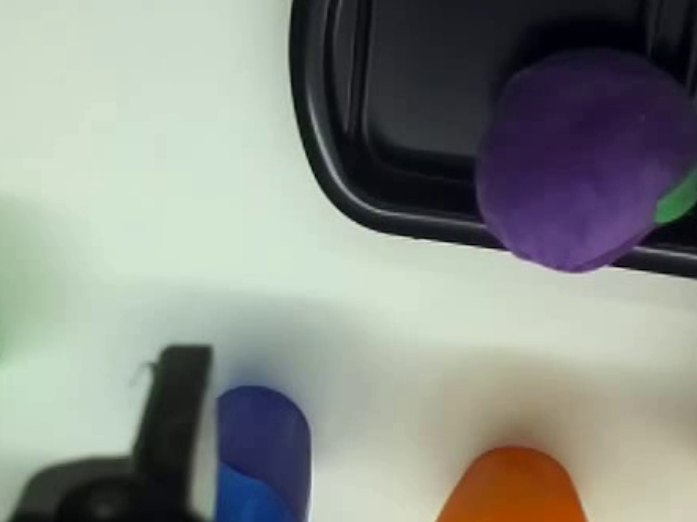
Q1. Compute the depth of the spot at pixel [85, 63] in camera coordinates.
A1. I'd estimate 489 millimetres.

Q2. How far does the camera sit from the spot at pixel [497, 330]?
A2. Its depth is about 499 millimetres.

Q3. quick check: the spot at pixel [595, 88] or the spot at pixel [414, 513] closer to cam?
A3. The spot at pixel [595, 88] is closer to the camera.

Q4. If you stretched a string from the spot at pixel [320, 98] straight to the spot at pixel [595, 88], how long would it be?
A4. About 105 millimetres.

